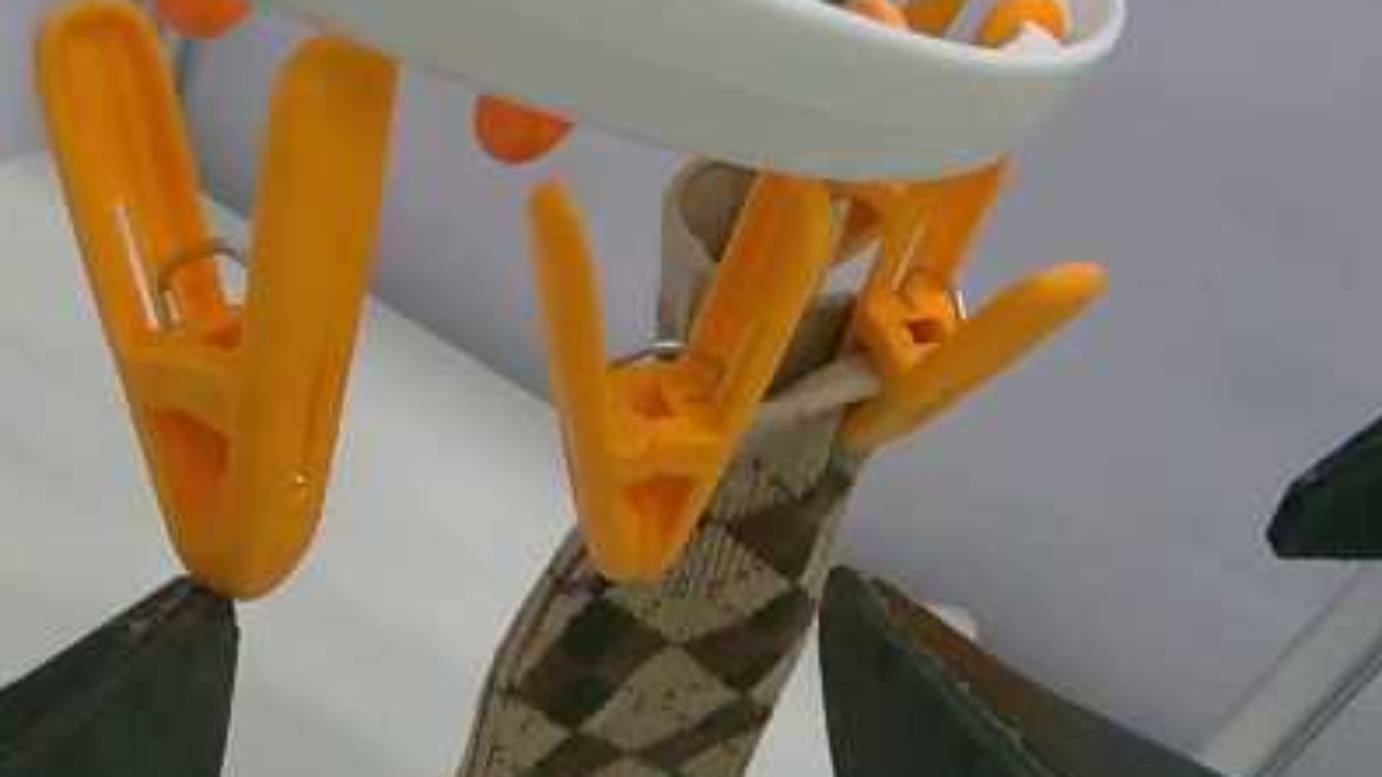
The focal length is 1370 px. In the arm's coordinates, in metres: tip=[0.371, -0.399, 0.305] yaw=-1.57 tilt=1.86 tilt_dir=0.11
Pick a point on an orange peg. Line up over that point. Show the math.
Orange peg: at (232, 344)
Spot straight below the gripper: (519, 608)
Gap right in the picture: about -0.037 m
Gap up in the picture: about -0.006 m, after correcting for the viewing angle (in raw pixels, the point is above the landing spot)
Picture right, in the arm's axes = (cos(yaw), sin(yaw)) = (cos(-1.57), sin(-1.57)) = (0.001, -1.000)
Picture up, in the arm's axes = (-sin(yaw), cos(yaw)) = (1.000, 0.001)
Move = gap right * picture right + gap up * picture up = -0.037 * (0.001, -1.000) + (-0.006) * (1.000, 0.001) = (-0.006, 0.037) m
New position = tip + move = (0.371, -0.399) + (-0.006, 0.037) = (0.365, -0.362) m
Distance to move = sqrt((-0.006)^2 + 0.037^2) = 0.037 m
Already lined up (within 0.02 m)? 0.037 >= 0.02, so no
